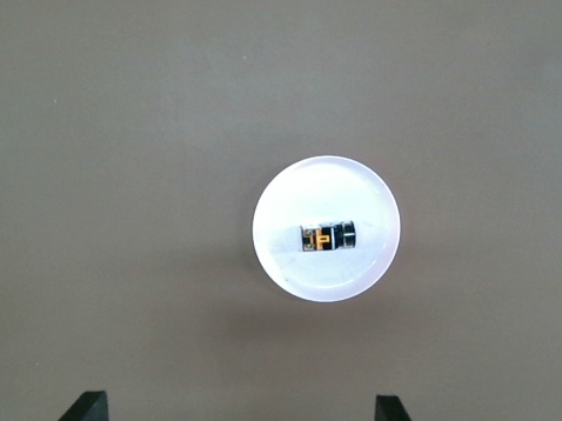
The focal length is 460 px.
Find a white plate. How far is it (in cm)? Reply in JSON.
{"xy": [321, 191], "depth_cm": 57.9}
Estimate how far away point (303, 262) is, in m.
0.59
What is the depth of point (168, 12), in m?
0.55
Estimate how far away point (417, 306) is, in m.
0.60
